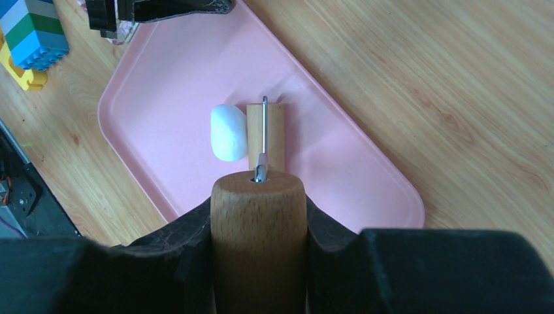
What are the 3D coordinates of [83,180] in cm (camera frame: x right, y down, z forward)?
(-26.2, 3.4, 38.2)

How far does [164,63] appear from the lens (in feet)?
0.935

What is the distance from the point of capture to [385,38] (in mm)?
200

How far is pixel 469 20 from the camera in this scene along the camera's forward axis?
0.179 meters

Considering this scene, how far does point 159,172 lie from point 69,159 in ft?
0.566

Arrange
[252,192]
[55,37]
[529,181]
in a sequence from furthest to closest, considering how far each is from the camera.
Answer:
[55,37], [529,181], [252,192]

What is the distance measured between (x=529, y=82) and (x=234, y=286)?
0.209 metres

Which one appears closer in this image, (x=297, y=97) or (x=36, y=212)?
(x=297, y=97)

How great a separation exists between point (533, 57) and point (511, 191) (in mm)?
85

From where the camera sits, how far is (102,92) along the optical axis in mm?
336

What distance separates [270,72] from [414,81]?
0.371 ft

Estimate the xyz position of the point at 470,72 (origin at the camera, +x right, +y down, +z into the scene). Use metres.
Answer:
(0.129, -0.054, 0.183)

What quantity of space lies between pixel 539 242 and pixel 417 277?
22.7 centimetres

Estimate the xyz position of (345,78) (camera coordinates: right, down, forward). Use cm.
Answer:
(5.6, -6.0, 21.7)

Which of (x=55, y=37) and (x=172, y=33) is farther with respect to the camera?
(x=55, y=37)

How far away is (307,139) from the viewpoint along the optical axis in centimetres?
23.7

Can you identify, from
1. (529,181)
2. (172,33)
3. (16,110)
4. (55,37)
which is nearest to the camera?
(529,181)

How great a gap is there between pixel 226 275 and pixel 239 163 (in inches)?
7.46

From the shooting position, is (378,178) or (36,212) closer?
(378,178)

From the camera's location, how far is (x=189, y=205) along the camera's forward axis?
1.005 feet

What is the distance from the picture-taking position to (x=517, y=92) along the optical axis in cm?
17.5

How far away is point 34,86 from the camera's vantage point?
0.375 meters

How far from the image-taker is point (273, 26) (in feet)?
0.765
